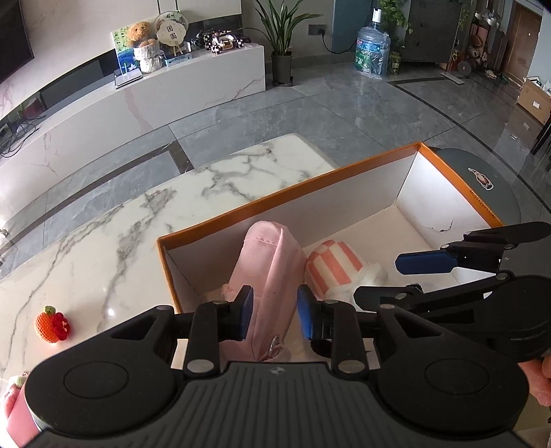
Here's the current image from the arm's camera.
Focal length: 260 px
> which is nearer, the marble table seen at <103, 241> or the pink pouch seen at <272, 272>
The pink pouch.
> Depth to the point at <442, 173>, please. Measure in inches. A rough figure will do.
Around 10 in.
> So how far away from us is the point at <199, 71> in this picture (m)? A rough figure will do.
Around 1.11 m.
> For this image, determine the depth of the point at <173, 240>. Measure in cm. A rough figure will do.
Around 18 cm.
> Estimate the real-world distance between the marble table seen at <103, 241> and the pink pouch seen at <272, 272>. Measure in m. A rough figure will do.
Around 0.28 m.
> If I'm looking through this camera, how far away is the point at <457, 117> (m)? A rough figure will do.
Around 1.39 m.
